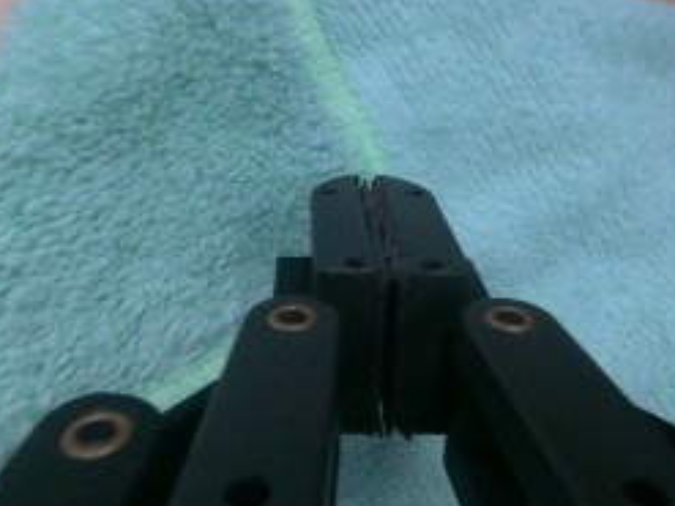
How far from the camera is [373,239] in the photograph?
0.297 feet

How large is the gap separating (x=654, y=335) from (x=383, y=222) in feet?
0.183

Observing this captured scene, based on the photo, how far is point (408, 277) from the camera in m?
0.079

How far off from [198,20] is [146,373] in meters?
0.074

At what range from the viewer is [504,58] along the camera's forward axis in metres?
0.133

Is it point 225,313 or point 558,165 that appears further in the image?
point 558,165

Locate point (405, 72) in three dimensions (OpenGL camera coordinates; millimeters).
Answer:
(15, 40, -131)

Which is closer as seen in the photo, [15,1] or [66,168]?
[66,168]

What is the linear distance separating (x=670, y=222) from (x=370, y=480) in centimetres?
8.2

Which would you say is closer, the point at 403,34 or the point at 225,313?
the point at 225,313

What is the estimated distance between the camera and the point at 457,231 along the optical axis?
0.115m

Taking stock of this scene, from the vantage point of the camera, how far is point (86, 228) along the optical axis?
0.344 ft

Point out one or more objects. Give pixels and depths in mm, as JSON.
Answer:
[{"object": "cloth", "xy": [118, 181], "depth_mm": 109}]

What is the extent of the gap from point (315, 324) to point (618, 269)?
7.3 cm

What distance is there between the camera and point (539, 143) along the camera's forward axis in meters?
0.126

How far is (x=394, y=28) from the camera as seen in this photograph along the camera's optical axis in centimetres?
13.5

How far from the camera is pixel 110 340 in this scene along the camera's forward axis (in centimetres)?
10.0

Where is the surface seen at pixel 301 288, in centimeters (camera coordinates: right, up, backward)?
(-0.5, -0.5, -9.0)
